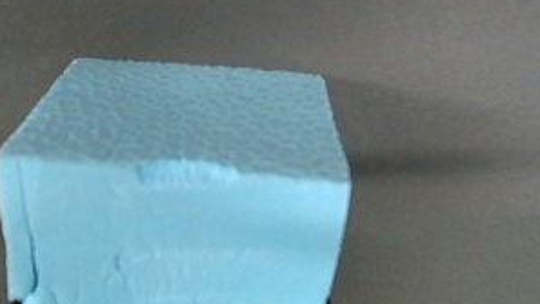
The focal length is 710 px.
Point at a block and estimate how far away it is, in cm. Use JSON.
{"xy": [171, 197], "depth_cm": 11.5}
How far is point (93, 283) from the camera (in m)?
0.120
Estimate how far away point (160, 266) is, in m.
0.118
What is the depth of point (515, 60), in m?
0.157
